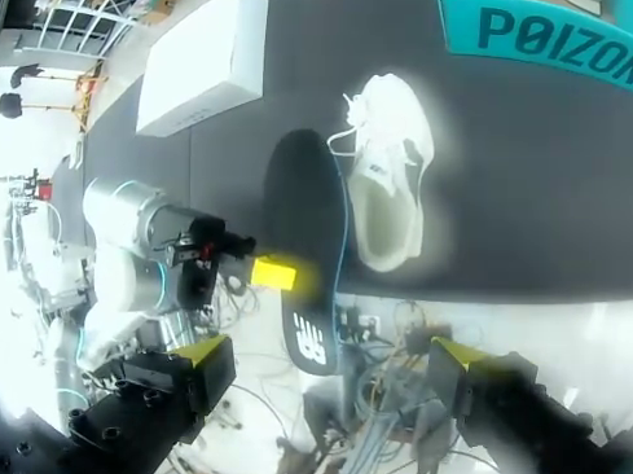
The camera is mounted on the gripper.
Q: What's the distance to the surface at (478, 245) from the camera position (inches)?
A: 14.0
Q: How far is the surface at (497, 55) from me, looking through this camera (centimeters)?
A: 28.7
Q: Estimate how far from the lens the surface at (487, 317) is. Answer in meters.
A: 0.905
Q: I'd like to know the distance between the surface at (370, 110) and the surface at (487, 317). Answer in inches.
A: 38.0
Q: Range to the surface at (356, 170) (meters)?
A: 0.290
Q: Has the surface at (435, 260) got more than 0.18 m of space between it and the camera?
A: yes
